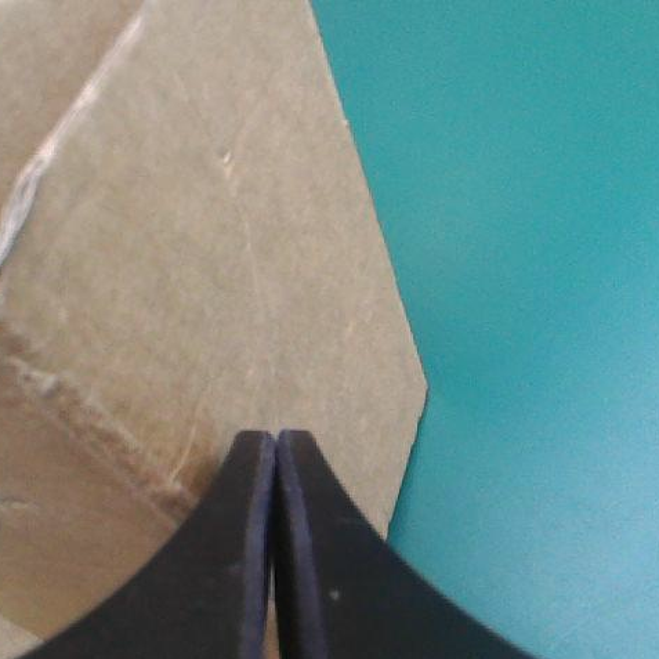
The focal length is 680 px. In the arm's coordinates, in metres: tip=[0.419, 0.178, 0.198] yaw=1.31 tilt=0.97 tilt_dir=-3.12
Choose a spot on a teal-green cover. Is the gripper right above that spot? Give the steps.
Teal-green cover: at (533, 134)
Spot straight below the gripper: (412, 589)
Error right in the picture ≈ 0.069 m
Error up in the picture ≈ 0.178 m
Picture right, in the arm's axes = (cos(yaw), sin(yaw)) = (cos(1.31), sin(1.31)) = (0.258, 0.966)
Picture up, in the arm's axes = (-sin(yaw), cos(yaw)) = (-0.966, 0.258)
Move = error right · picture right + error up · picture up = 0.069 · (0.258, 0.966) + 0.178 · (-0.966, 0.258) = (-0.154, 0.113) m
Goal = tip + move = (0.419, 0.178) + (-0.154, 0.113) = (0.265, 0.291) m
Distance to move = √((-0.154)² + 0.113²) = 0.191 m
Lined up (within 0.02 m)? 0.191 ≥ 0.02, so no
